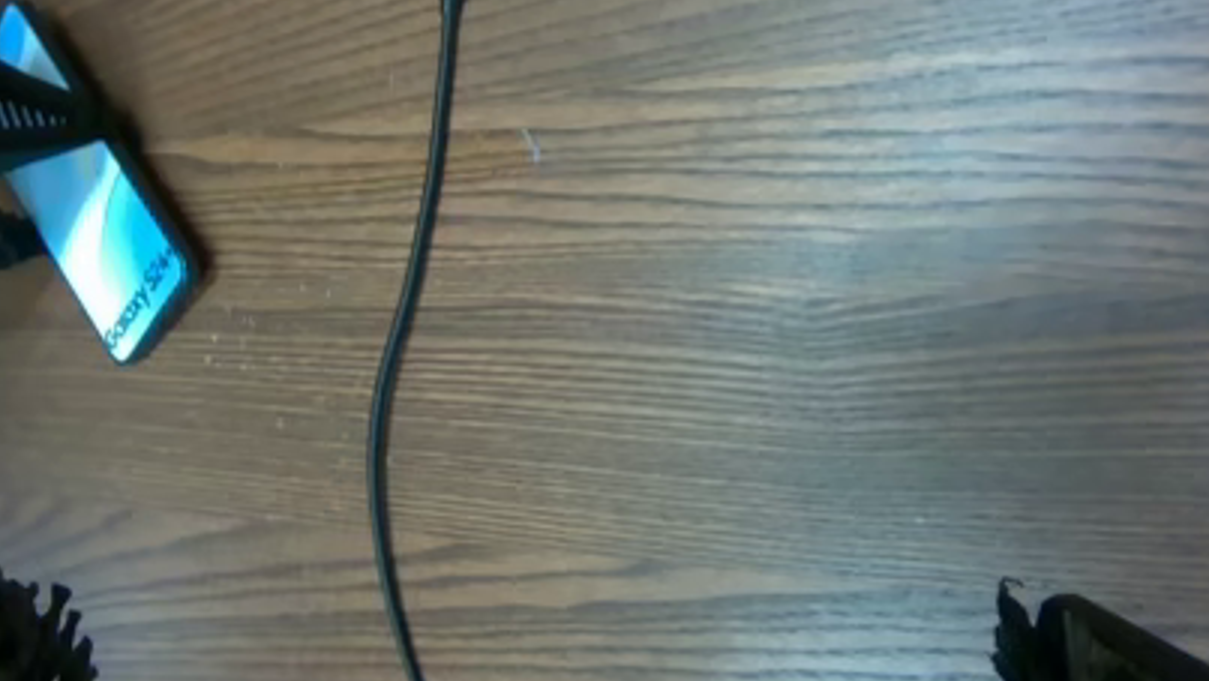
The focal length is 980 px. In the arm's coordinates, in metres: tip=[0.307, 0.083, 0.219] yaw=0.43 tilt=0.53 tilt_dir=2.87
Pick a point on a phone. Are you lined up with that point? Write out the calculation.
Phone: at (88, 196)
Going straight down, the gripper lands at: (855, 334)
Error right in the picture ≈ -0.314 m
Error up in the picture ≈ 0.040 m
Picture right, in the arm's axes = (cos(yaw), sin(yaw)) = (cos(0.43), sin(0.43)) = (0.909, 0.417)
Picture up, in the arm's axes = (-sin(yaw), cos(yaw)) = (-0.417, 0.909)
Move = error right × picture right + error up × picture up = -0.314 × (0.909, 0.417) + 0.040 × (-0.417, 0.909) = (-0.302, -0.095) m
Target = tip + move = (0.307, 0.083) + (-0.302, -0.095) = (0.005, -0.012) m
Distance to move = √((-0.302)² + (-0.095)²) = 0.317 m
Lined up (within 0.02 m)? 0.317 ≥ 0.02, so no
